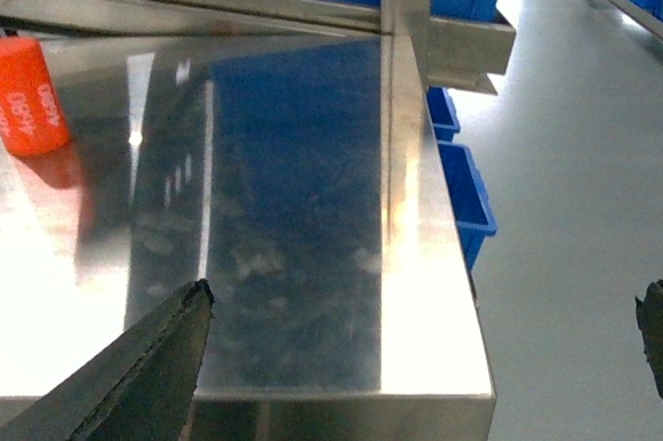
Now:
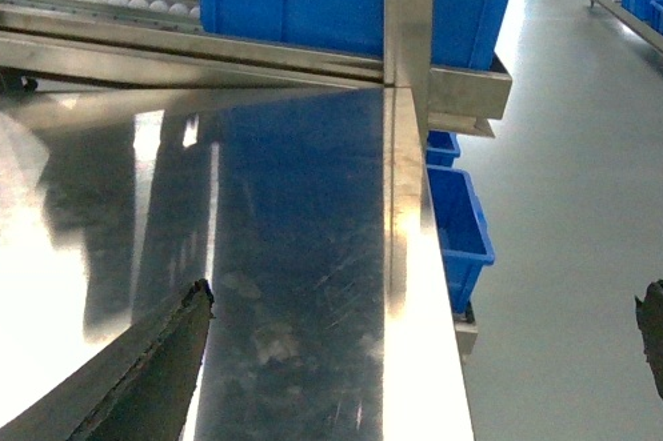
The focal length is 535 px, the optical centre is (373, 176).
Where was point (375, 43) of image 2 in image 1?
out of view
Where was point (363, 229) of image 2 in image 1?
[359, 154]
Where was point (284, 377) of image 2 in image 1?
[266, 290]
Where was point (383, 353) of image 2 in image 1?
[381, 267]
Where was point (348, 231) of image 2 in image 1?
[342, 156]
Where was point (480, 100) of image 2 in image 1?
[483, 53]
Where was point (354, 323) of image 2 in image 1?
[347, 238]
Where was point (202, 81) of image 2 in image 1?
[190, 29]
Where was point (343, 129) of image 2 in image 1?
[338, 71]
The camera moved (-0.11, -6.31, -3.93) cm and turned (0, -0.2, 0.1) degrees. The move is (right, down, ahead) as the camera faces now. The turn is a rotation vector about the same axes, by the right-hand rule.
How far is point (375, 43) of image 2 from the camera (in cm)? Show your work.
Same point in image 1: out of view, so can't triangulate
Depth ≈ 80.6 cm
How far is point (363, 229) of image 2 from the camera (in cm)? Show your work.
Same point in image 1: (359, 154)
Lens distortion: small
Corrected for the turn = (359, 154) rotated by (0, 0.2, -0.1) degrees = (361, 154)
Shift in y = 154 − 229 = -75 px
Pixels from centre = 154 − 176 = -22 px
Depth = (focal length × move down − pixels from centre × move ahead) / shift = (535 × (-6.31) − (-22) × (-3.93)) / (-75) = (-3375.85 − 86.46) / (-75) = -3462.31 / (-75) = 46.2 cm
